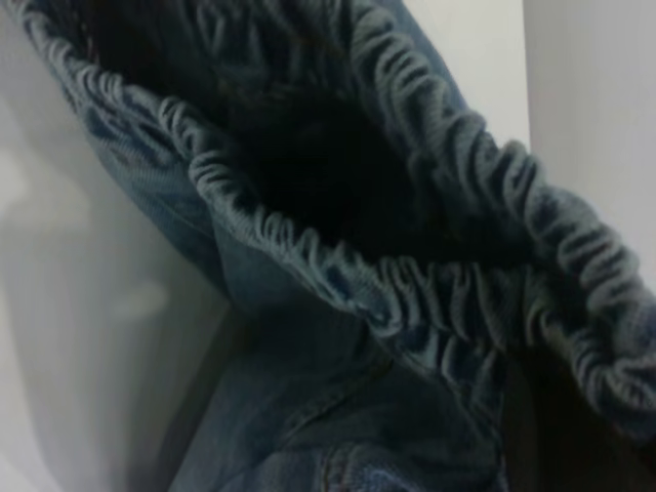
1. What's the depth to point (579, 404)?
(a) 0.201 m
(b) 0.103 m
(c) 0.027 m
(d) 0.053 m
(b)
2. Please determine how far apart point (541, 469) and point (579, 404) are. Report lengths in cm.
2.4 cm
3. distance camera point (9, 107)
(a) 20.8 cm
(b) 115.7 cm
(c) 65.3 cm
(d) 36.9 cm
(a)
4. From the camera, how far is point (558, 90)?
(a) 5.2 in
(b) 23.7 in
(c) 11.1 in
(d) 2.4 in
(b)
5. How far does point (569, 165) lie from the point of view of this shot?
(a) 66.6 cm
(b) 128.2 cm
(a)
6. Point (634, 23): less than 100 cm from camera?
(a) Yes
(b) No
(a)
